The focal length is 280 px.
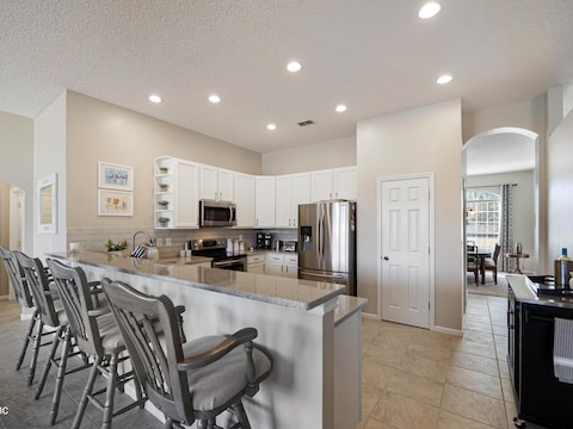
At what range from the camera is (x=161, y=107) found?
3881 mm

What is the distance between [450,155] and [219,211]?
3529 mm

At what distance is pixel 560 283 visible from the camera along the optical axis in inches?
90.0

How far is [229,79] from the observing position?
3.13 meters

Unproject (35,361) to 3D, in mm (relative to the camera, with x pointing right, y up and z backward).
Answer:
(-2169, -1269, -2391)

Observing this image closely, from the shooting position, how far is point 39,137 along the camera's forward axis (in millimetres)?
4028

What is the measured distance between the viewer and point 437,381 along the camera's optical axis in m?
2.57

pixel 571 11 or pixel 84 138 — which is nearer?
pixel 571 11

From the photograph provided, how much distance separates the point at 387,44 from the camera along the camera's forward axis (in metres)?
2.54

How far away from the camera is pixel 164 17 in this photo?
2168 millimetres

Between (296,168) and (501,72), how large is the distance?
359 centimetres

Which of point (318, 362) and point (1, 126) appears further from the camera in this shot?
point (1, 126)

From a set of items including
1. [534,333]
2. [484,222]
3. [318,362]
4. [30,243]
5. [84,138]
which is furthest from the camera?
[484,222]

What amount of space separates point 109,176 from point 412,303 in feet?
14.5

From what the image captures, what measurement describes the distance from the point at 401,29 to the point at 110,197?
3.77m

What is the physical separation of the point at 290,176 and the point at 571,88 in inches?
153

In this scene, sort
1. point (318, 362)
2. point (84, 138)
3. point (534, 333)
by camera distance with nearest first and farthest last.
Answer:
point (318, 362) → point (534, 333) → point (84, 138)

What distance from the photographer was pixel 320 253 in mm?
4501

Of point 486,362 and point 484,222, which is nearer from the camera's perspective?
point 486,362

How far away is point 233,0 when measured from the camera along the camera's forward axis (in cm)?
202

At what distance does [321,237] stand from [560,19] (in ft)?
10.9

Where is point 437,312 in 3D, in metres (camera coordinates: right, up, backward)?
(1.96, -1.29, -3.77)

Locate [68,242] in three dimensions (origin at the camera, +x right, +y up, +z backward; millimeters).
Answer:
(-2591, -332, -3303)
